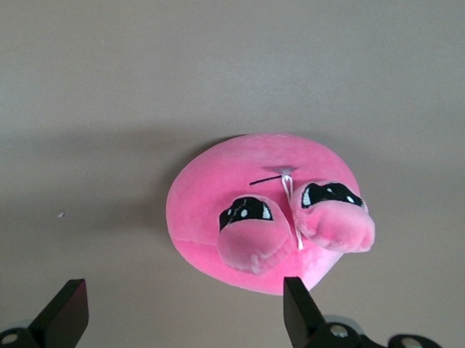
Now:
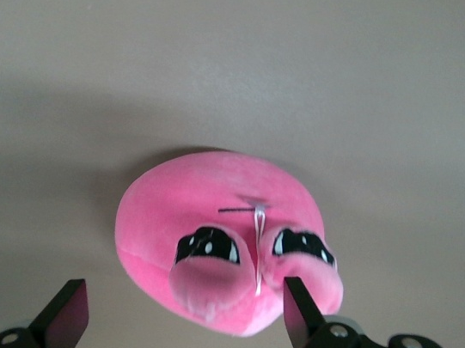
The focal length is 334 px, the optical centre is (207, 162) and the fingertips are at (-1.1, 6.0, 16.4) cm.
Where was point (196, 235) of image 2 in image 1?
[232, 207]
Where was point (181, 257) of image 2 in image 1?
[223, 226]
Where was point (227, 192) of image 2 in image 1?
[254, 167]
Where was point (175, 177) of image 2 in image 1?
[207, 166]
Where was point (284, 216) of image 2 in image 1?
[310, 175]
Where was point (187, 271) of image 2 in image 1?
[229, 235]
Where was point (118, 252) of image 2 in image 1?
[174, 243]
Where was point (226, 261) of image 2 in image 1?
[260, 220]
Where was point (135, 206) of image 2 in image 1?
[178, 199]
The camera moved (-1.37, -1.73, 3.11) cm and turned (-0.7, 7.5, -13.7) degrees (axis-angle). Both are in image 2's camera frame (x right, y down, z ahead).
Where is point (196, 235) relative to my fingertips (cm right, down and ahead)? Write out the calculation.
Match in image 1: (232, 207)
Lens distortion: small
Without the rotation = (232, 207) rotated by (0.7, -7.5, 13.7) degrees = (178, 202)
Parallax in y = 202 - 235 = -33 px
Pixels from centre = 202 - 162 = 40 px
Depth = (focal length · move down - pixels from centre · move ahead) / parallax = (334 · (-1.73) - 40 · 3.11) / (-33) = (-577.82 - 124.4) / (-33) = -702.22 / (-33) = 21.3 cm
Right of the camera = (x - centre x) · depth / focal length = (196 - 207) · 21.3 / 334 = -0.7 cm
Down from the camera = (y - centre y) · depth / focal length = (235 - 162) · 21.3 / 334 = 4.7 cm
From the fingertips = (right, down, depth) - fingertips = (-0.7, 4.7, 21.3) - (-1.1, 6.0, 16.4) = (0.4, -1.3, 4.9) cm
Between the fingers? no
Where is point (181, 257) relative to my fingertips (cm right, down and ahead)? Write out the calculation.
Match in image 1: (223, 226)
Lens distortion: small
Without the rotation = (223, 226) rotated by (0.7, -7.5, 13.7) degrees = (164, 219)
Parallax in y = 219 - 257 = -38 px
Pixels from centre = 219 - 162 = 57 px
Depth = (focal length · move down - pixels from centre · move ahead) / parallax = (334 · (-1.73) - 57 · 3.11) / (-38) = (-577.82 - 177.27) / (-38) = -755.09 / (-38) = 19.9 cm
Right of the camera = (x - centre x) · depth / focal length = (181 - 207) · 19.9 / 334 = -1.5 cm
Down from the camera = (y - centre y) · depth / focal length = (257 - 162) · 19.9 / 334 = 5.7 cm
From the fingertips = (right, down, depth) - fingertips = (-1.5, 5.7, 19.9) - (-1.1, 6.0, 16.4) = (-0.4, -0.3, 3.5) cm
Between the fingers? no
